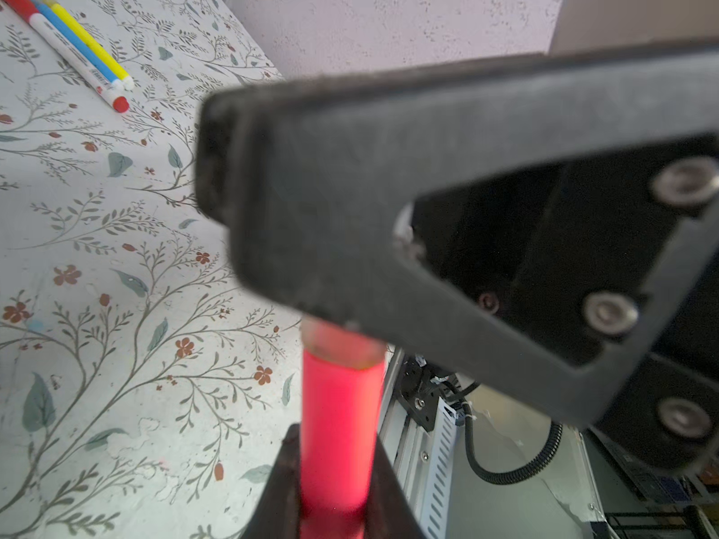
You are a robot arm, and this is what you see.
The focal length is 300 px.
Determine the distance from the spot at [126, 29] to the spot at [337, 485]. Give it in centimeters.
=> 54.2 cm.
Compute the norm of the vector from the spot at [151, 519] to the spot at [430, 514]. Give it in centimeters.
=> 28.3 cm.
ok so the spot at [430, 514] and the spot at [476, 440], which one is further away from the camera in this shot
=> The spot at [476, 440].
